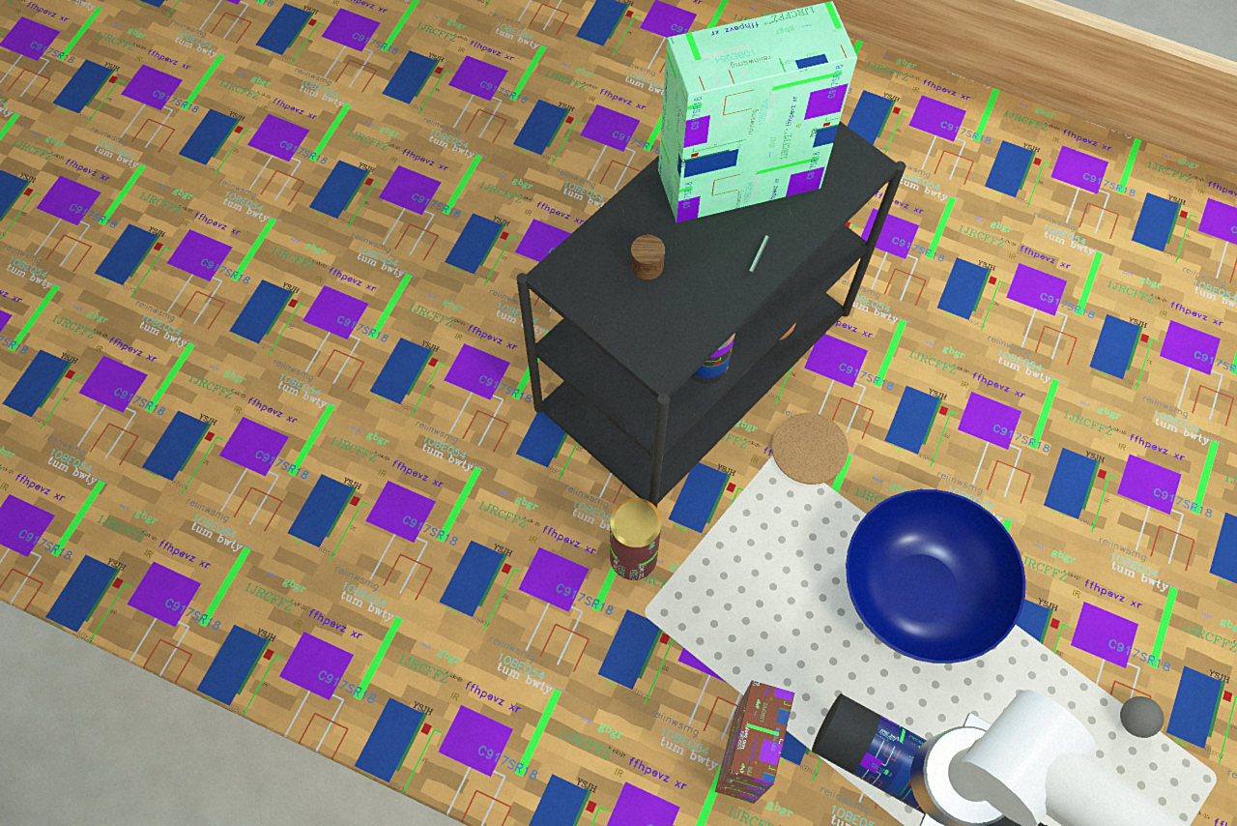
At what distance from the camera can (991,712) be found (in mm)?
1332

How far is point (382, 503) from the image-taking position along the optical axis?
1.419m

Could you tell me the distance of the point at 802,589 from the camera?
1.383 metres

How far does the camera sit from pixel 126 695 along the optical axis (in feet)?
7.173

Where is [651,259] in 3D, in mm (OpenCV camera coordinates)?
(31, -142, 1154)

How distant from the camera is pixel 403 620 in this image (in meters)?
1.366

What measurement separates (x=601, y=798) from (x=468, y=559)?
0.298 metres

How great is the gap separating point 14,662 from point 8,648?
0.096 ft

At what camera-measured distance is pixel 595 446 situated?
1.437 m

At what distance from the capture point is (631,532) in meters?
1.268

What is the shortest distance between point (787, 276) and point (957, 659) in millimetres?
452

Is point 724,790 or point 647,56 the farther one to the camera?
point 647,56

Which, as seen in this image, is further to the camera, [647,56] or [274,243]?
[647,56]

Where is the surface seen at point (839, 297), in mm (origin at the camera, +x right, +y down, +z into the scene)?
(272, -142, 1529)

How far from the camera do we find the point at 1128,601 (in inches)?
54.39

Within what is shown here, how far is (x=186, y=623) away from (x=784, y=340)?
2.477 ft

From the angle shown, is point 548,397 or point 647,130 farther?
point 647,130
